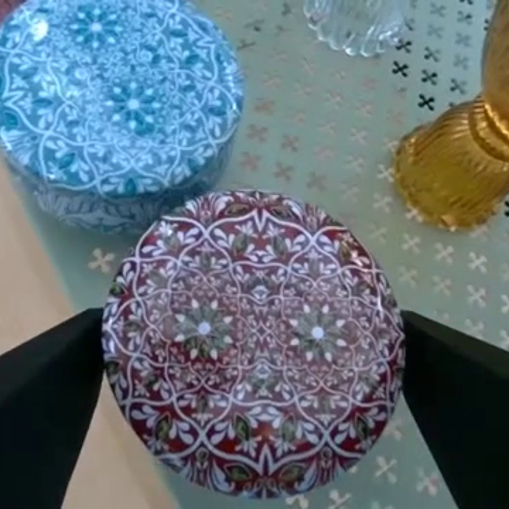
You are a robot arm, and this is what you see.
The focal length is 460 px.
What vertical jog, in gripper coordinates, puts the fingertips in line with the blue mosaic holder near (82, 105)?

5.1 cm up.

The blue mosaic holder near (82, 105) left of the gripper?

Yes.

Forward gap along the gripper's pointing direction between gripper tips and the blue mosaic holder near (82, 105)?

0.6 cm.

